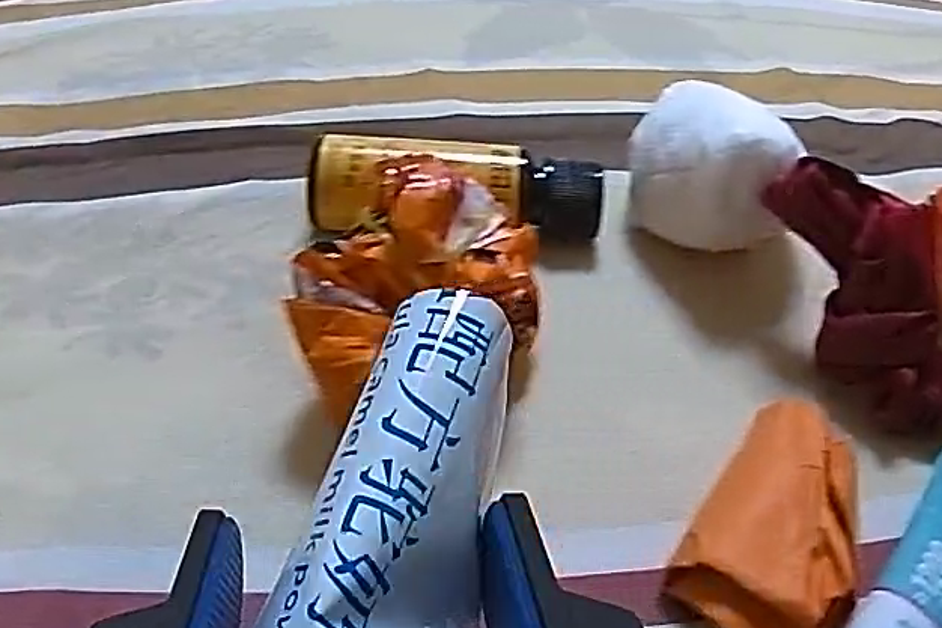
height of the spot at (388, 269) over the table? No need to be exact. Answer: 0.03 m
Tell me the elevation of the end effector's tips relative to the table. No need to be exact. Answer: 0.03 m
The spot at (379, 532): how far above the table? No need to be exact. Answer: 0.05 m
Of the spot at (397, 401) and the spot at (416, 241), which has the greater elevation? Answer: the spot at (397, 401)
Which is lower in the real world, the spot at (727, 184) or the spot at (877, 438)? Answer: the spot at (877, 438)
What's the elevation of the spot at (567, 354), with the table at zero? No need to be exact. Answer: 0.00 m
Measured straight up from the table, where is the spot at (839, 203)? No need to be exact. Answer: 0.04 m
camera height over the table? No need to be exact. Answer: 0.14 m
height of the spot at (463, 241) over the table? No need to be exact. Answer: 0.03 m
